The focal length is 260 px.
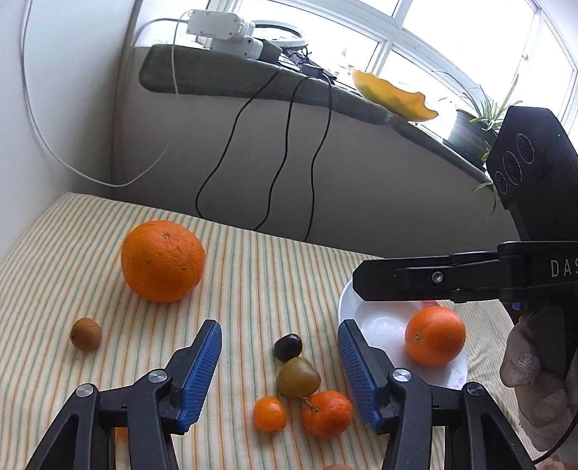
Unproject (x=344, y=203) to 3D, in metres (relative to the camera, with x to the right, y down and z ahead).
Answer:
(0.111, -0.064, 0.511)

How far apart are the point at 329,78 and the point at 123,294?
0.541m

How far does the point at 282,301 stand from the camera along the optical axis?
25.6 centimetres

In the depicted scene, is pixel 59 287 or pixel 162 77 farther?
pixel 162 77

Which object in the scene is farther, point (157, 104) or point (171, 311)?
point (157, 104)

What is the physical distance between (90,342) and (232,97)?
14.69 inches

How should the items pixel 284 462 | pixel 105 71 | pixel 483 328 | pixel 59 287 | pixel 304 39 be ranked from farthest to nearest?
pixel 304 39
pixel 483 328
pixel 105 71
pixel 59 287
pixel 284 462

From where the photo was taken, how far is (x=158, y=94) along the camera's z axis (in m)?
0.341

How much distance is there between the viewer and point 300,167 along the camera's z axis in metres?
0.445

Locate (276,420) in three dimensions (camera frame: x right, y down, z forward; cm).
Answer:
(-0.8, 12.5, 14.5)

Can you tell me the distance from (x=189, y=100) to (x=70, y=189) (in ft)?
0.744

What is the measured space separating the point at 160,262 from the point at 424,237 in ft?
1.950

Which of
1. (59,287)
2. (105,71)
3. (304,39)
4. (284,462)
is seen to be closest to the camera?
(284,462)

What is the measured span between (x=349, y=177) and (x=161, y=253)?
1.246 ft

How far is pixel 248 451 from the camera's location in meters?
0.132

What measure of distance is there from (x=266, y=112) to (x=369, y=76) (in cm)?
22.1

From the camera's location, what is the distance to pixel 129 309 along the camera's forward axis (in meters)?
0.186

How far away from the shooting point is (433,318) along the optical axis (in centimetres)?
21.8

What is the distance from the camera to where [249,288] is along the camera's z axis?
0.824ft

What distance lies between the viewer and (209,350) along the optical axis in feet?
0.326

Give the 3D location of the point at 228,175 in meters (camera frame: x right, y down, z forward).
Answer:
(-0.102, -0.103, 0.433)

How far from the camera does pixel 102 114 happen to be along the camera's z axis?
0.311 meters

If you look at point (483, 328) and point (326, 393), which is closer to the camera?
point (326, 393)
